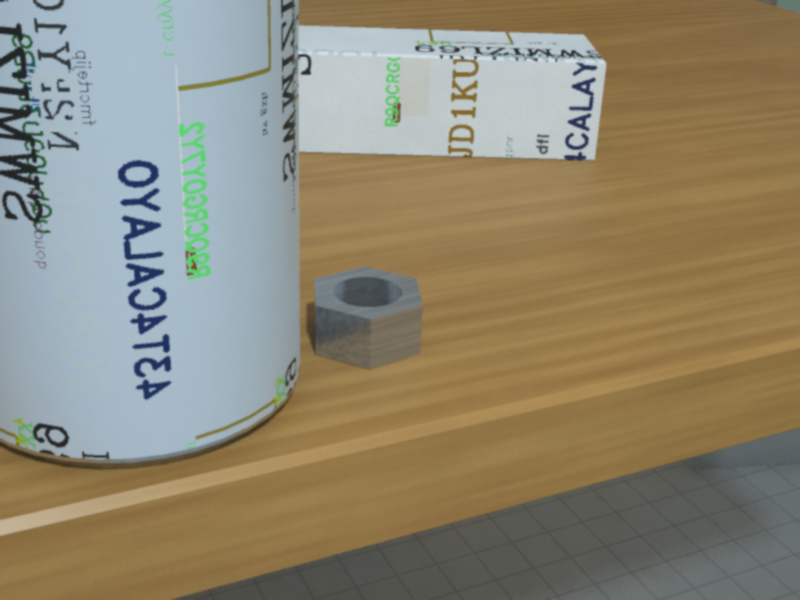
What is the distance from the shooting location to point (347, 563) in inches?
56.65

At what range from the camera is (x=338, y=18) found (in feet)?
2.000

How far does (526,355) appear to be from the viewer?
0.268 metres

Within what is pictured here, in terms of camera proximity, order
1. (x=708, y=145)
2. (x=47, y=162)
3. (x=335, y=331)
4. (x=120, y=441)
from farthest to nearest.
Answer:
1. (x=708, y=145)
2. (x=335, y=331)
3. (x=120, y=441)
4. (x=47, y=162)

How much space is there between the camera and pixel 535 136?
0.397m

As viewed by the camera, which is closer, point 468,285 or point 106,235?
point 106,235

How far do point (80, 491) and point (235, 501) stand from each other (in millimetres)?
31

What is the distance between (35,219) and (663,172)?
0.855ft

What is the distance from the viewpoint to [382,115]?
0.393 m

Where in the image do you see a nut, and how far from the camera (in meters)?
(367, 326), 0.254 meters

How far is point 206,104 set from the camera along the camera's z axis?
0.190 m

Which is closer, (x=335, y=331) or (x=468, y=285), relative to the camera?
(x=335, y=331)

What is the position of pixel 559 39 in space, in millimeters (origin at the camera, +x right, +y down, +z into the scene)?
(61, -99, 414)

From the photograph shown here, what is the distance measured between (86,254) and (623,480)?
151.5 cm

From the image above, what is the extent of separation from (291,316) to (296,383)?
0.025 metres

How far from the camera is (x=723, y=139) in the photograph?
43.3cm

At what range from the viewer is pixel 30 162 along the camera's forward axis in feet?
0.613

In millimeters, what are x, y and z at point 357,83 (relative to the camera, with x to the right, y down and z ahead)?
(-15, -77, 387)
